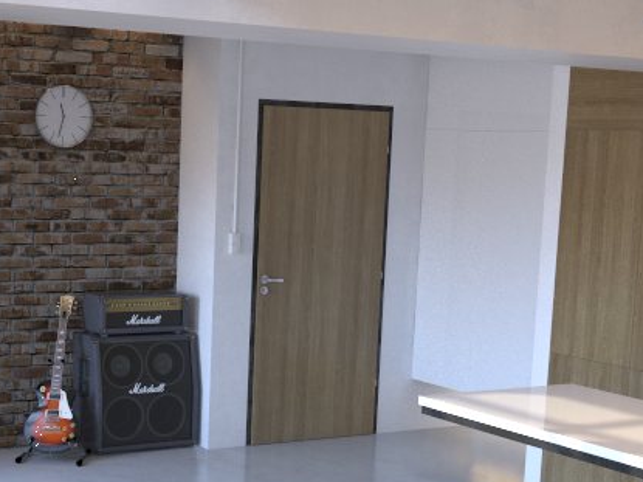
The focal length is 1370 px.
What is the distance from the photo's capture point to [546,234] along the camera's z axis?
7.36 metres

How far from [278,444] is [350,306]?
3.30 feet

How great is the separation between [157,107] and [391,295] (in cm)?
195

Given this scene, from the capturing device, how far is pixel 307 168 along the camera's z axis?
337 inches

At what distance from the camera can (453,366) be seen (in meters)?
8.82

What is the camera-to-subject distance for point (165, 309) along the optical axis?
27.1 ft

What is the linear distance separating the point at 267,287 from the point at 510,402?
331 cm

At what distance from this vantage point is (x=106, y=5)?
14.2 ft

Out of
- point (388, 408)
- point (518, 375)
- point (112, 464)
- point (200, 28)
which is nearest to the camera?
point (200, 28)

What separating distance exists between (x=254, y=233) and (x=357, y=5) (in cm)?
364

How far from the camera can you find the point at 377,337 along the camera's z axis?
8.97 meters

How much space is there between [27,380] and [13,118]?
155cm

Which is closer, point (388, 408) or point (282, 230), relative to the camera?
point (282, 230)

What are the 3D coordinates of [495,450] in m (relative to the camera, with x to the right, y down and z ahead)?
(1.10, 1.33, 8.71)

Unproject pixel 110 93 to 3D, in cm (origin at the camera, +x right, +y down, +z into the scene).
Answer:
(-127, -88, 829)

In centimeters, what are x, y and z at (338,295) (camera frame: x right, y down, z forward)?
(11, 35, 877)

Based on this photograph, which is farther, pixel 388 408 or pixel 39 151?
pixel 388 408

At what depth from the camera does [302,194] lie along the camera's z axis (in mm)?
8557

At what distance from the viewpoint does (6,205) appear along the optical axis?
26.1 ft

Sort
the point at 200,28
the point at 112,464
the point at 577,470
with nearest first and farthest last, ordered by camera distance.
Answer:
the point at 200,28 → the point at 577,470 → the point at 112,464

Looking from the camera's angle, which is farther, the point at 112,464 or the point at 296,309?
the point at 296,309

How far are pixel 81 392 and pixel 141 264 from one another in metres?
0.90

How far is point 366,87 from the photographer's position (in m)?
8.78
